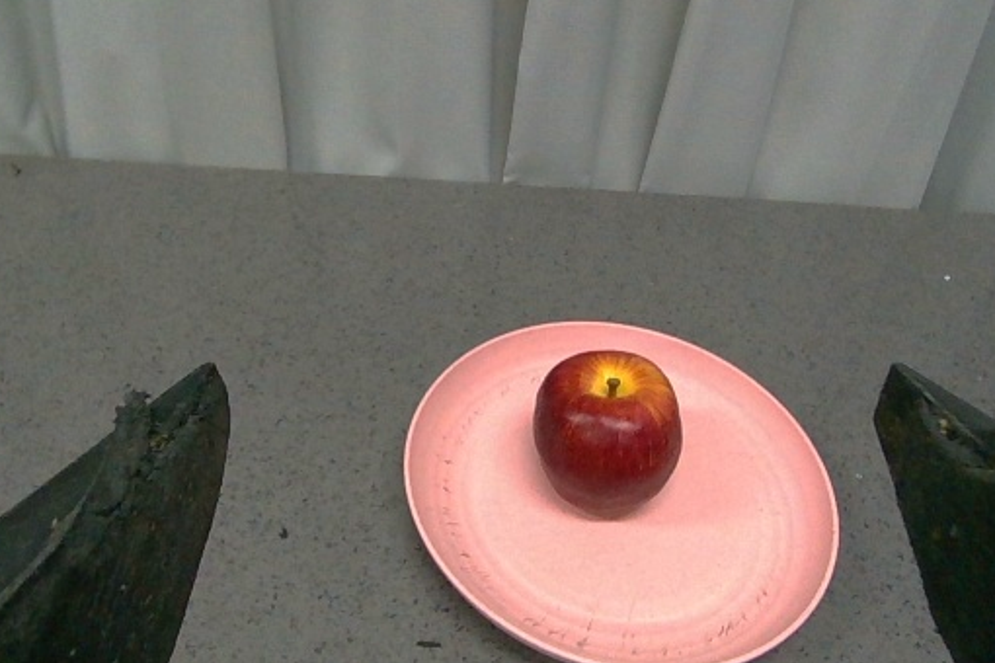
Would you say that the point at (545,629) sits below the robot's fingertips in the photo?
yes
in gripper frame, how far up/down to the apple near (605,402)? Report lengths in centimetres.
19.3 down
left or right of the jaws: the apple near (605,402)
right
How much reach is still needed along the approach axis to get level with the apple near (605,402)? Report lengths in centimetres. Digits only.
21.7
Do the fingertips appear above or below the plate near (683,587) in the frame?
above
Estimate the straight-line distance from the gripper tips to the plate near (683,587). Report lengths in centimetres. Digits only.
33.2
